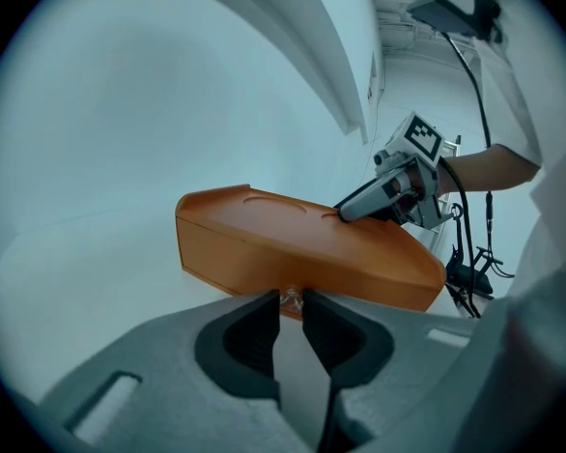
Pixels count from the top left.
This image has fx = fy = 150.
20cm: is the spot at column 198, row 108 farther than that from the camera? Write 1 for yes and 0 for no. 1
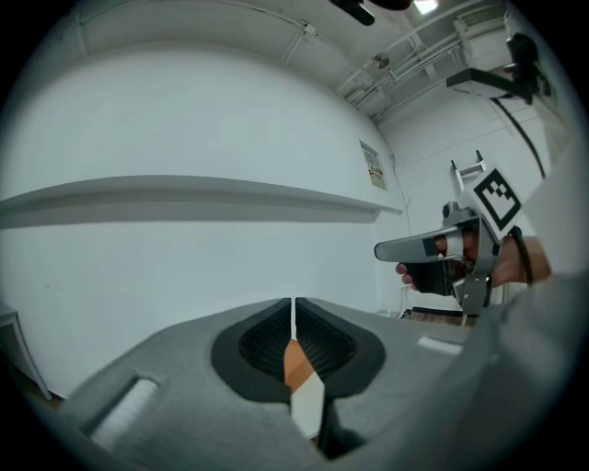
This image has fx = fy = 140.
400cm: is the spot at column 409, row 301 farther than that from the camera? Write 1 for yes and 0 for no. 0
